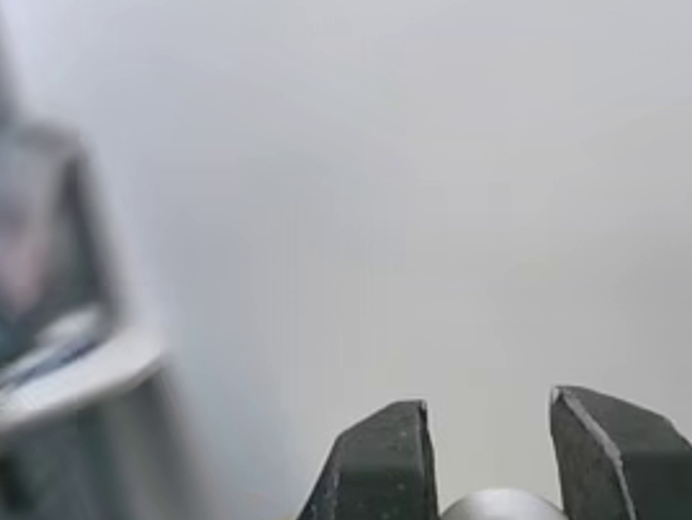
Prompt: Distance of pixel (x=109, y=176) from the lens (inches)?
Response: From the lens, pixel (x=109, y=176) is about 32.1 in away.

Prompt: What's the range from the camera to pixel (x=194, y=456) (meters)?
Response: From the lens, pixel (x=194, y=456) is about 0.881 m away.

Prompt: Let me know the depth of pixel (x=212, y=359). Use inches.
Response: From the lens, pixel (x=212, y=359) is about 29.0 in away.

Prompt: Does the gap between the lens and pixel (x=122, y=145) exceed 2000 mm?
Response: nope

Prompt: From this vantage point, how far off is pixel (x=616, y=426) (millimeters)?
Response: In camera coordinates, pixel (x=616, y=426) has a depth of 87 mm.

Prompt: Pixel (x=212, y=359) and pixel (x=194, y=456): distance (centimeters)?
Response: Measured in 3D, the distance from pixel (x=212, y=359) to pixel (x=194, y=456) is 18.0 cm.

